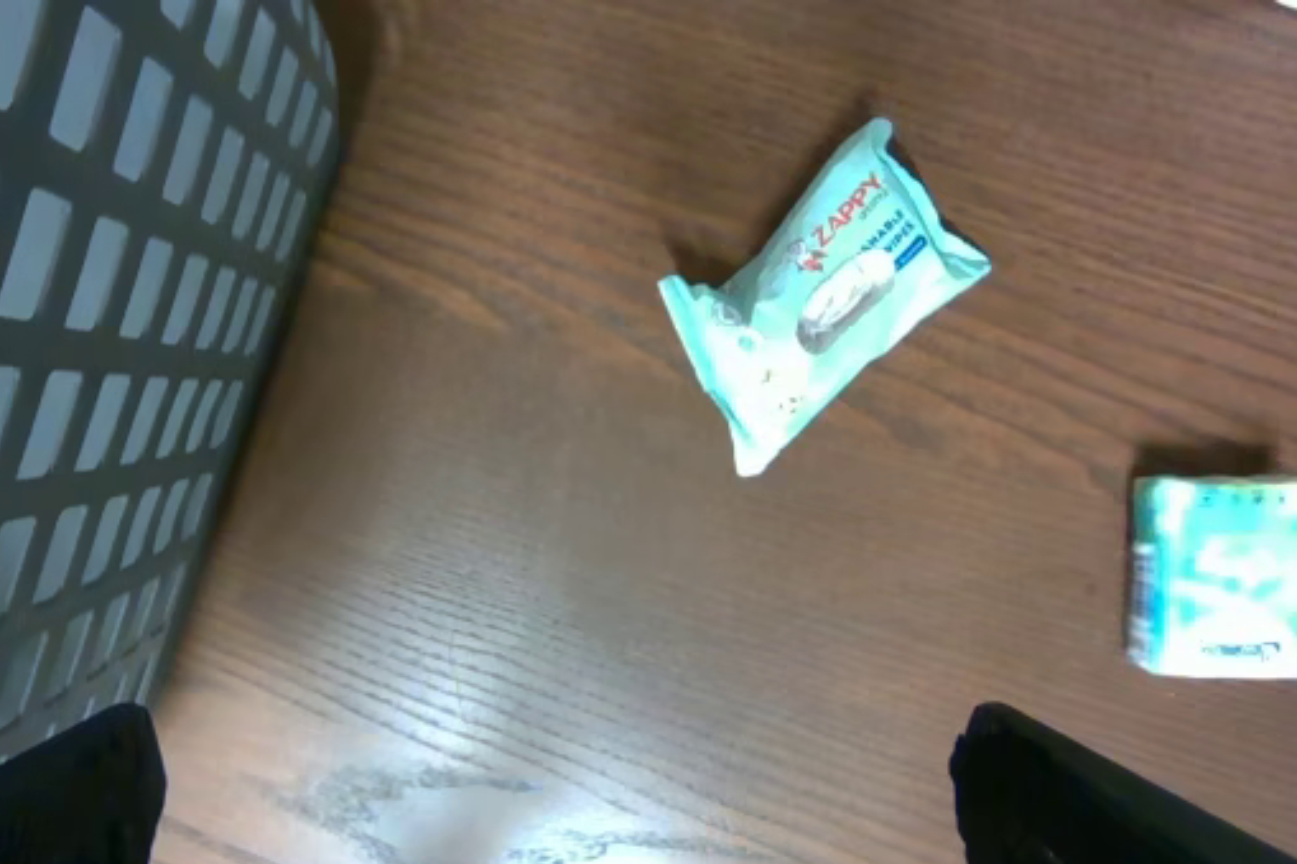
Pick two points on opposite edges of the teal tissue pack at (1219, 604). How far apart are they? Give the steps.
Real span ≈ 7.3 cm
Endpoints: (1218, 677), (1222, 480)
Apparent span = √((1222 − 1218)² + (677 − 480)²) = 197 px
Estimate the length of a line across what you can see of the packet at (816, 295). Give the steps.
Real span ≈ 10.5 cm
Endpoints: (700, 383), (934, 206)
Apparent span = √((934 − 700)² + (383 − 206)²) = 293 px
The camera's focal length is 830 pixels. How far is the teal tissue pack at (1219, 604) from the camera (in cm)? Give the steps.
Depth = focal length × real span / apparent span = 830 × 7.3 / 197 = 30.8 cm
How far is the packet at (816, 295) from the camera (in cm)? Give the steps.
Depth = focal length × real span / apparent span = 830 × 10.5 / 293 = 29.7 cm
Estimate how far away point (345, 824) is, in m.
0.359
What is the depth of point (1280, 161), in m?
0.322
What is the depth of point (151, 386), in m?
0.246
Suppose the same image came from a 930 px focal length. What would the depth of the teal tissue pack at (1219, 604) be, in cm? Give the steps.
Depth = focal length × real span / apparent span = 930 × 7.3 / 197 = 34.5 cm
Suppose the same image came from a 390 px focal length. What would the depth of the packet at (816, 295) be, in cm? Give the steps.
Depth = focal length × real span / apparent span = 390 × 10.5 / 293 = 14.0 cm
